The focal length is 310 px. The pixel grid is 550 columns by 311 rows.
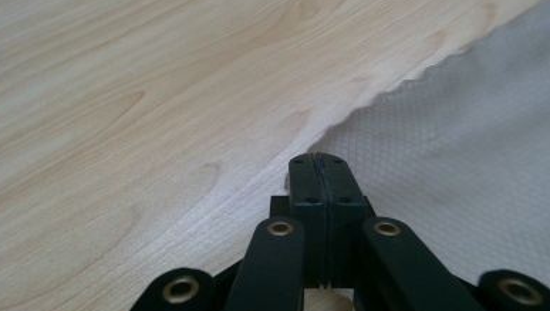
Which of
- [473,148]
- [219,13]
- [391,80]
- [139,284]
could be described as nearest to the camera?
[473,148]

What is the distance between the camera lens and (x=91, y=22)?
0.666 feet

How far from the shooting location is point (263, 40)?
176mm

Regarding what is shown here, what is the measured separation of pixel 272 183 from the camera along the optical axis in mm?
142

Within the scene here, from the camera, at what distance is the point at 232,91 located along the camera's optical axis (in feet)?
0.542

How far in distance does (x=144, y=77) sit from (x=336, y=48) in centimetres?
10.9

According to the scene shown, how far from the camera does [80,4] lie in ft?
0.692

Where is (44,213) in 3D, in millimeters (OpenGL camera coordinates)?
(-112, -29, -153)

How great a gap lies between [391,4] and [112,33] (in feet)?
0.553

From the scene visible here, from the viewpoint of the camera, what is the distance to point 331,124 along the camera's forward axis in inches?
5.87

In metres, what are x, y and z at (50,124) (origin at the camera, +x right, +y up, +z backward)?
(-0.125, 0.017, -0.174)

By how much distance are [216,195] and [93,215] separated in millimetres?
61

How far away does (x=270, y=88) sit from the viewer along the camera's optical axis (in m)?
0.162

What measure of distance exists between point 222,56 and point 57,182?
0.355ft

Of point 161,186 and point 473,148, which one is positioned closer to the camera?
point 473,148

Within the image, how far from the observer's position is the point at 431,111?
0.120 m

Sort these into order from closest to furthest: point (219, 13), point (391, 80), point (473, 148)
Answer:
point (473, 148)
point (391, 80)
point (219, 13)

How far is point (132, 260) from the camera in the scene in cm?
13.7

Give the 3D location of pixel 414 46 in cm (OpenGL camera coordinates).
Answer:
(7.3, 5.7, -16.0)

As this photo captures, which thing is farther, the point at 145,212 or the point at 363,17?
the point at 363,17

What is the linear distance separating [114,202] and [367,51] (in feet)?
0.487

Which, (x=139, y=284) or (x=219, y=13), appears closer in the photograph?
(x=139, y=284)
